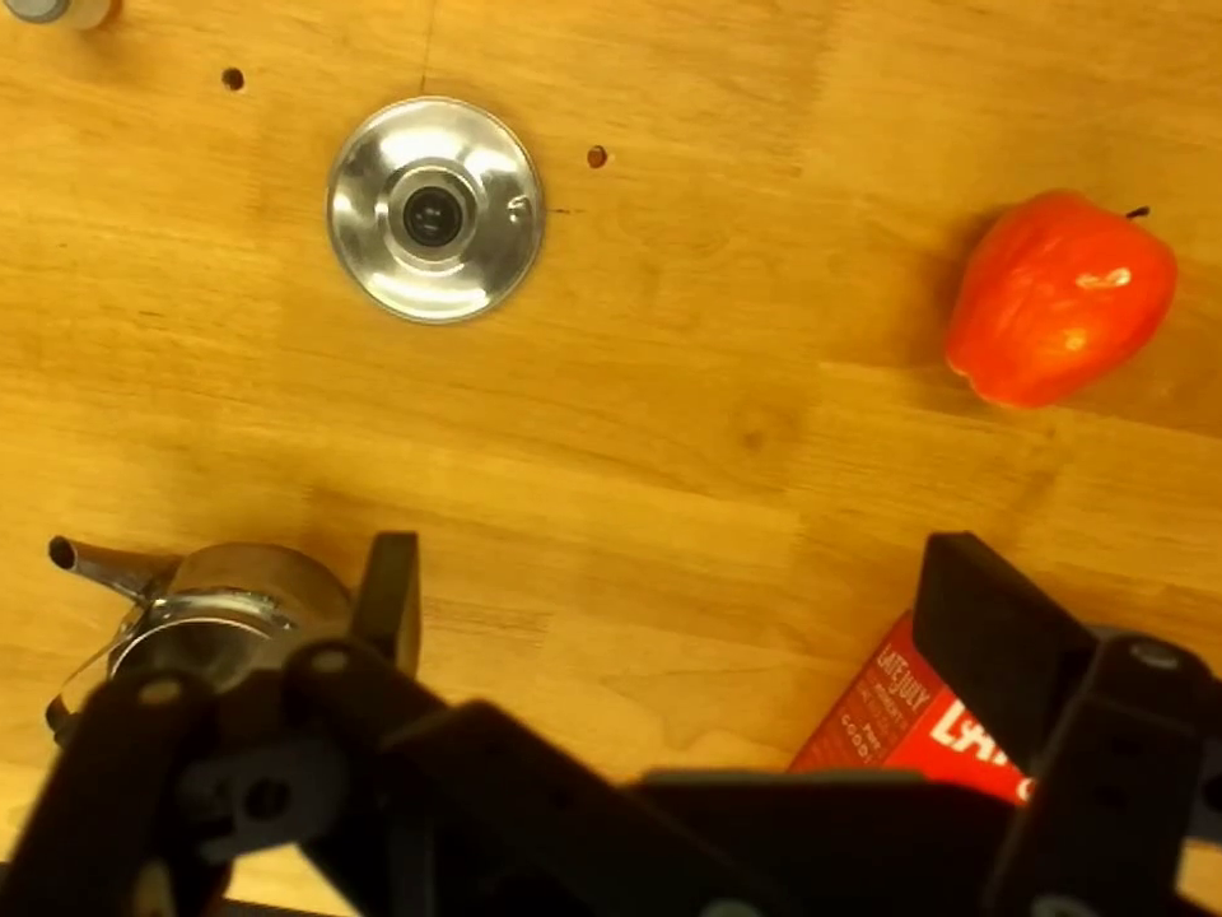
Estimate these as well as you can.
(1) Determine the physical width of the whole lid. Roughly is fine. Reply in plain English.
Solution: The real width of the whole lid is roughly 9 centimeters.
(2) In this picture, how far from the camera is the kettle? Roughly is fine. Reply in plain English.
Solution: The estimated depth of the kettle from the camera is 42 centimeters.
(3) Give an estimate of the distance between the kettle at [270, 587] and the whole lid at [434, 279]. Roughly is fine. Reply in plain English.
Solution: Between the kettle and the whole lid, the distance is 16 centimeters.
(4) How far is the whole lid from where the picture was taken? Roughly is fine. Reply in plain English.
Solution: From where the picture was taken, the whole lid is about 41 centimeters away.
